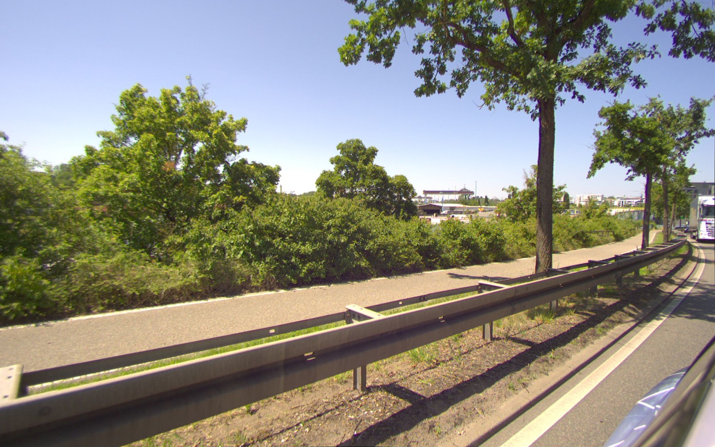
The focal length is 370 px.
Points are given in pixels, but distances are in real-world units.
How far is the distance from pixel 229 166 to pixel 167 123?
1.69 meters

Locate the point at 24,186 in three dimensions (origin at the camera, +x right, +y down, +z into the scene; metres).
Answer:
(-4.48, -0.44, 5.05)

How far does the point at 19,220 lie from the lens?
507cm

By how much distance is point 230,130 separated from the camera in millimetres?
8178

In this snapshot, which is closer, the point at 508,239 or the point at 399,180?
the point at 508,239

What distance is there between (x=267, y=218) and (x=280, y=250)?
0.64 metres

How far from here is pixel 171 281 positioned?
536 centimetres

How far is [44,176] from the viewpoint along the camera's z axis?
17.2 feet

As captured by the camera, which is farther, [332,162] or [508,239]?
[332,162]

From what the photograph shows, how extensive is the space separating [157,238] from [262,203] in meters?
2.04

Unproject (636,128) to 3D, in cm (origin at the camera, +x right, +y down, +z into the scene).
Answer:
(1137, -349, 1478)

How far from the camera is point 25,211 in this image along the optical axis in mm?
5263

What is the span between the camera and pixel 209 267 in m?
5.75

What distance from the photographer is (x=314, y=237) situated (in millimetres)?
7088

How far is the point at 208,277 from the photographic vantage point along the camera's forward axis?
5.84 m

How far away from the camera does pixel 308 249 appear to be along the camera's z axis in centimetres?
694

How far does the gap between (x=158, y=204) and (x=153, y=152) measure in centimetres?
132

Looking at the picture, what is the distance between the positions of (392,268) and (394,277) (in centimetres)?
62

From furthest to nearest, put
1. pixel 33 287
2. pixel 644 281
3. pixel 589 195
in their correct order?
1. pixel 589 195
2. pixel 644 281
3. pixel 33 287

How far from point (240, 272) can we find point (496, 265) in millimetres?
7396

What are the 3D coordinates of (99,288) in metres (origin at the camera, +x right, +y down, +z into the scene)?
(-3.33, 0.87, 4.87)

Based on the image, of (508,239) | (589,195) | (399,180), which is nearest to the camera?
(508,239)

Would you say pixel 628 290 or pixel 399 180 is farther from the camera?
pixel 399 180
